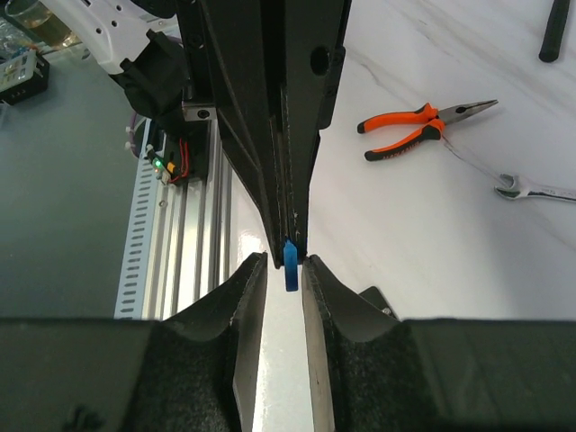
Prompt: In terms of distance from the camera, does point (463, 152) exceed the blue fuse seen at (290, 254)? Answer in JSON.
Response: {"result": true}

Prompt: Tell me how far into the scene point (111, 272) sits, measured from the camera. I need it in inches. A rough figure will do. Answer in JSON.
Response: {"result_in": 19}

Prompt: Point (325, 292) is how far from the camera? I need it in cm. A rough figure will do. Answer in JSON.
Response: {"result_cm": 10}

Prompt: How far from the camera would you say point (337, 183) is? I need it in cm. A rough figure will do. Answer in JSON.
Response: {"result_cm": 44}

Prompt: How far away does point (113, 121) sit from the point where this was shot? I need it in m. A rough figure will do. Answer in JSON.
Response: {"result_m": 0.61}

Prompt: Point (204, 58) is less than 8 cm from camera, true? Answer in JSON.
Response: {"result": false}

